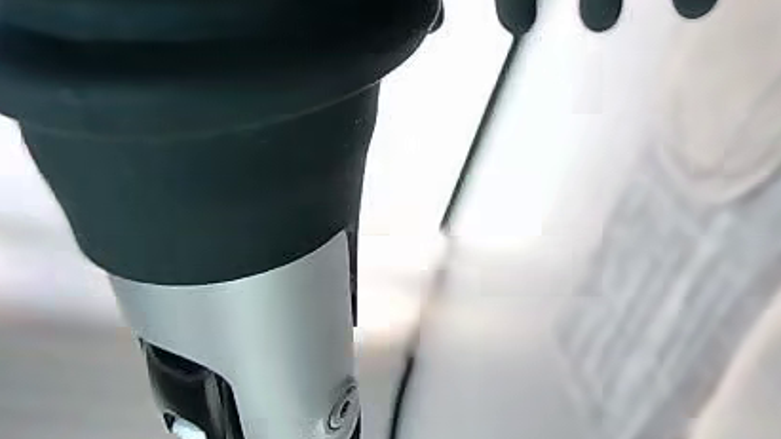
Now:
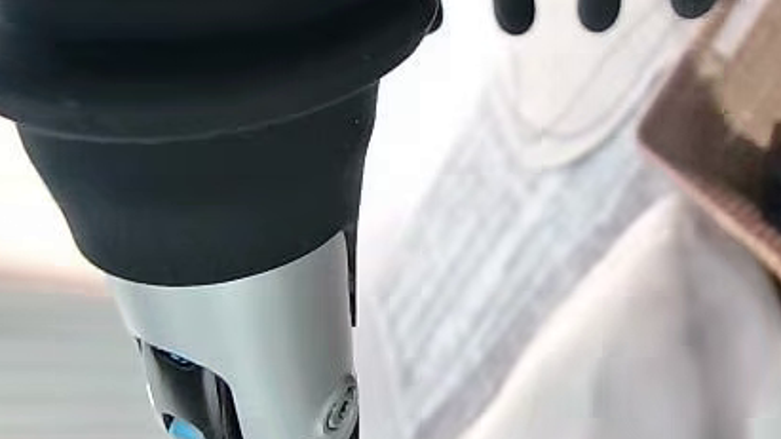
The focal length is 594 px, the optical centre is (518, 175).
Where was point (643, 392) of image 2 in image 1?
out of view
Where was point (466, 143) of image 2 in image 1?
[633, 192]
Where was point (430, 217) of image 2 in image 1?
[603, 263]
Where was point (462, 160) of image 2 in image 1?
[631, 208]
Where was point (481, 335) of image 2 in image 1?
[669, 367]
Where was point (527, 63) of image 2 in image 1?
[686, 114]
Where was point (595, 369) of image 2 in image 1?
out of view
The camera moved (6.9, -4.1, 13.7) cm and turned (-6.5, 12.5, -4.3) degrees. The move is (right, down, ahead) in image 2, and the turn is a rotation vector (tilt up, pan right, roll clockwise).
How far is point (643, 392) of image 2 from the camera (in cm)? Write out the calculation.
Match in image 1: out of view, so can't triangulate
Depth: about 35.8 cm
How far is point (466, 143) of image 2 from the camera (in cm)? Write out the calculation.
Match in image 1: (633, 192)
Lens distortion: small
Without the rotation = (633, 192) rotated by (6.5, -12.5, 4.3) degrees = (503, 128)
Shift in x = 503 - 466 = 37 px
Pixels from centre = 503 - 518 = -15 px
Depth = (focal length * move right - pixels from centre * move ahead) / shift = (594 * 6.9 - (-15) * 13.7) / 37 = (4098.6 - (-205.5)) / 37 = 4304.1 / 37 = 116.3 cm
